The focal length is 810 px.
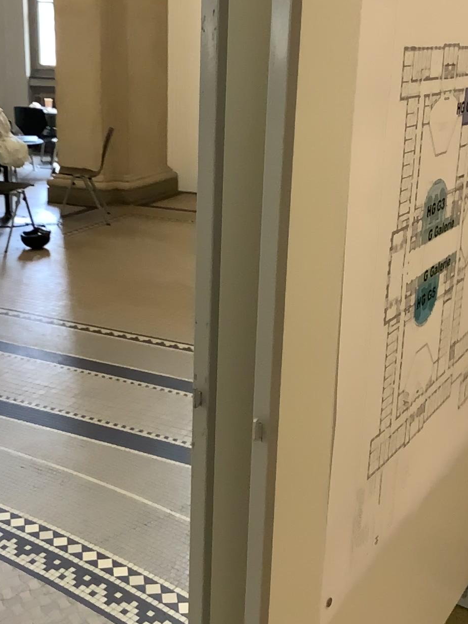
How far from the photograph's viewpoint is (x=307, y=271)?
39.6 inches

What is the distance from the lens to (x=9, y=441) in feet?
10.3

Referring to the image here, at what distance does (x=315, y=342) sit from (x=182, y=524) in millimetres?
1725

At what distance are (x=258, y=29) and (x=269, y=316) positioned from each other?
370mm

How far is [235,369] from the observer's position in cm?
115

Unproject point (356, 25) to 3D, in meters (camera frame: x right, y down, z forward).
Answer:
(0.15, -0.36, 1.00)

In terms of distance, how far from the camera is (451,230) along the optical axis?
1.49 metres

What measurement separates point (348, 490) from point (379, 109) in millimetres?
594

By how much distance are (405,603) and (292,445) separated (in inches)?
33.7

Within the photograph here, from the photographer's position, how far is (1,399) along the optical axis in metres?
3.51

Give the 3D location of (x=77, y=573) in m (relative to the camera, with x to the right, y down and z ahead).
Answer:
(-0.46, 0.77, 2.38)

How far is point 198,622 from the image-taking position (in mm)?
1218

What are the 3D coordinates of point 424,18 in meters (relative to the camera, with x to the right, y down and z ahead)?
(0.28, -0.43, 1.18)

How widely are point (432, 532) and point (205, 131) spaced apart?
1.20 meters

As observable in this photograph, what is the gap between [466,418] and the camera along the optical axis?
1881mm

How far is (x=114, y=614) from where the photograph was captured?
7.29 feet

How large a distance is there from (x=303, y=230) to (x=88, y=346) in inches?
130

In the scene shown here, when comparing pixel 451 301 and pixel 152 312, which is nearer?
pixel 451 301

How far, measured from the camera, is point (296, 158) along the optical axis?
0.91 metres
